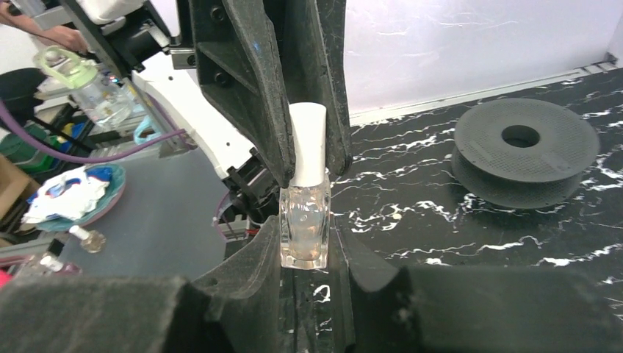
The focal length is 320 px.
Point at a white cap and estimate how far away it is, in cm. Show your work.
Location: (308, 113)
Edges: (307, 102), (307, 186)
Size in pixels = 186 - 102 = 84 px
Real size: about 3.2 cm
Distance = focal length * real size / size in pixels = 320 * 3.2 / 84 = 12.2 cm
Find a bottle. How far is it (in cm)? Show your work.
Location: (305, 196)
Edges: (302, 268), (309, 103)
Size in pixels = sqrt((309 - 302)^2 + (268 - 103)^2) = 165 px
Real size: about 6.6 cm
Distance = focal length * real size / size in pixels = 320 * 6.6 / 165 = 12.8 cm
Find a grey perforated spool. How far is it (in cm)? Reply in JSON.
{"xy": [524, 139], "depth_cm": 53.0}
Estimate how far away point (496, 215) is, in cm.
50.0
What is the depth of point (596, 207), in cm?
47.2
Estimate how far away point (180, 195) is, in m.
0.699
